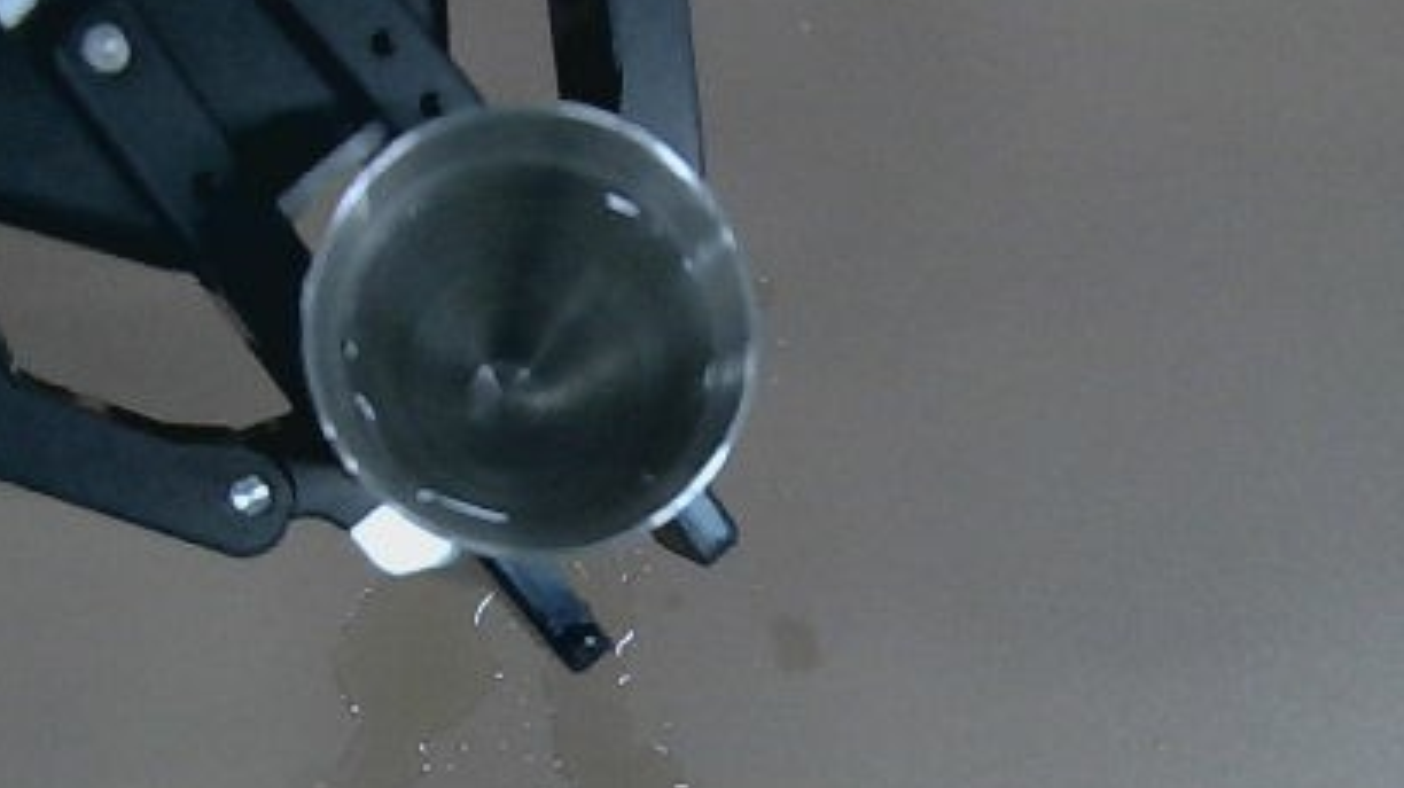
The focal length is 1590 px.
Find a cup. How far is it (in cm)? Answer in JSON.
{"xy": [528, 294], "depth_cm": 18.8}
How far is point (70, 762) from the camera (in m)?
0.375
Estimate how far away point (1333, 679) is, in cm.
38.9
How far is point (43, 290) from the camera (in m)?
0.374
